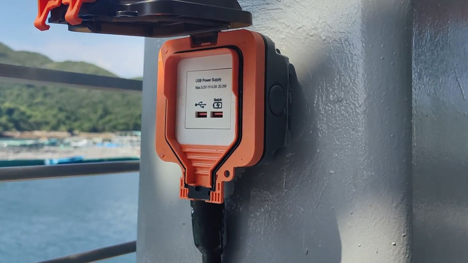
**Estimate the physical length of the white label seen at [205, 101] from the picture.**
close to 2.8 in

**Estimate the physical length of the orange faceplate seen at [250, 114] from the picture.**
close to 5.1 in

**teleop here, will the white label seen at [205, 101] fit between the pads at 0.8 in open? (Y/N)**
N

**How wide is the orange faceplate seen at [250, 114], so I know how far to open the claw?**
Approximately 3.2 in.

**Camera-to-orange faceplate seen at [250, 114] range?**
Roughly 15.3 in from the viewpoint.

